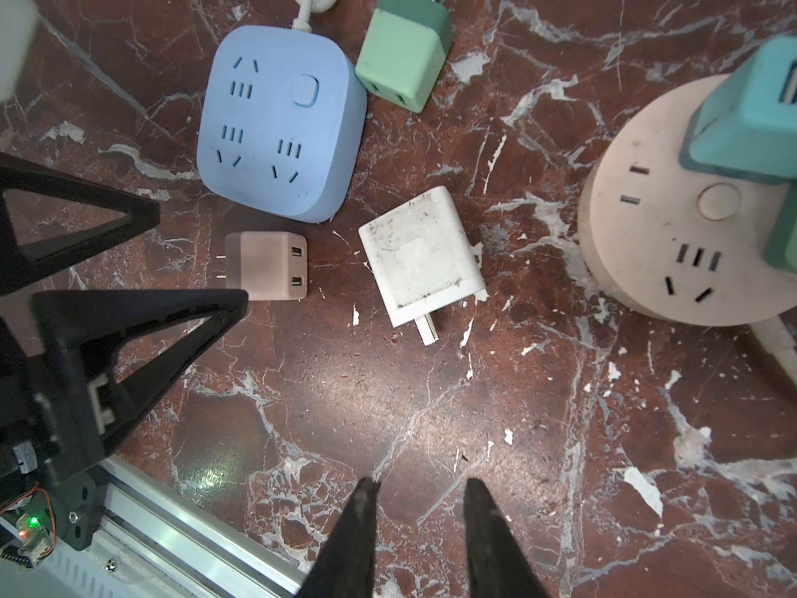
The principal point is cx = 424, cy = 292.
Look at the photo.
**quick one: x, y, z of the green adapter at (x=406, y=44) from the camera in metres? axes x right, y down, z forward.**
(-0.005, -0.129, 0.180)

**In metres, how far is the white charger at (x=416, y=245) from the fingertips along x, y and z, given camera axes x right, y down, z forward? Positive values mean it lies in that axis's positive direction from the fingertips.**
(0.001, -0.078, 0.084)

